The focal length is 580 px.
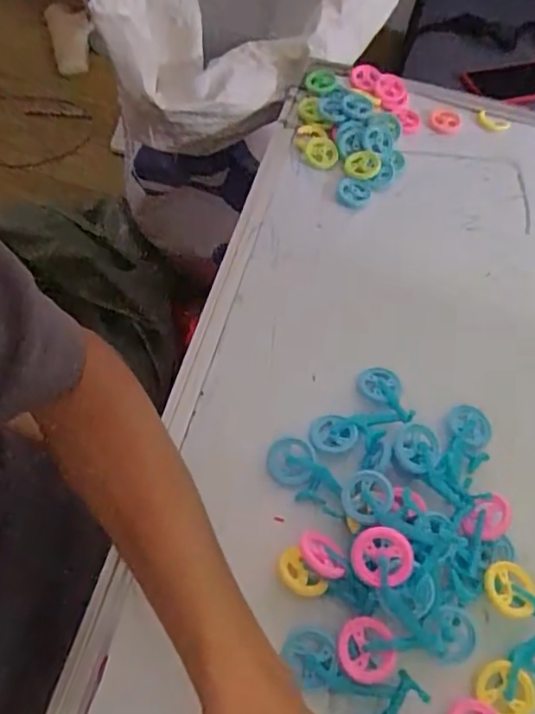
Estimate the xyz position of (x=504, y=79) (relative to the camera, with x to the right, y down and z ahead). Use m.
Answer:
(0.385, -0.451, 0.912)

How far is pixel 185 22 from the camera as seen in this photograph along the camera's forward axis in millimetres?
560

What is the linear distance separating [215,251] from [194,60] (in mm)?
254

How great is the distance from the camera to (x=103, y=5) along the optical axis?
53.4 cm

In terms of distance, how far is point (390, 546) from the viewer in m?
0.29

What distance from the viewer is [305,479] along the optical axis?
0.35m

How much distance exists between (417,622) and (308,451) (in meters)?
0.11

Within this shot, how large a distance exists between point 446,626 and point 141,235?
0.66 metres

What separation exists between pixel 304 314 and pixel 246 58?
0.948 ft

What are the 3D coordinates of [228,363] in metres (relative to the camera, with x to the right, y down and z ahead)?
(-0.027, 0.004, 0.403)

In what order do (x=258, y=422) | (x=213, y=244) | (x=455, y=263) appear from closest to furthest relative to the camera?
(x=258, y=422)
(x=455, y=263)
(x=213, y=244)

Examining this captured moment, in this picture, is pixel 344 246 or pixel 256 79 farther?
pixel 256 79

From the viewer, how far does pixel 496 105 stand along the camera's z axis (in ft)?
1.80

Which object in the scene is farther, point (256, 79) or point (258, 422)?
point (256, 79)

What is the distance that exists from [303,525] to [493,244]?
27.9cm

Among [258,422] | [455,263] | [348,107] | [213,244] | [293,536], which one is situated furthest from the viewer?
[213,244]

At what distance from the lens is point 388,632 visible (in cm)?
29.9

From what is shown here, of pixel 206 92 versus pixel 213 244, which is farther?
pixel 213 244

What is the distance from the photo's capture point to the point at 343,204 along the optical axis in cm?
47.2

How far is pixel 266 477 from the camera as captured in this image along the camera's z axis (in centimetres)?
35.9

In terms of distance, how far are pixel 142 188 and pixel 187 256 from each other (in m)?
0.11

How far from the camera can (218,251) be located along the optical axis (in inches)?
29.98

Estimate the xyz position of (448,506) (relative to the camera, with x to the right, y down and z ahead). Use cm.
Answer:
(10.5, 8.7, 33.6)
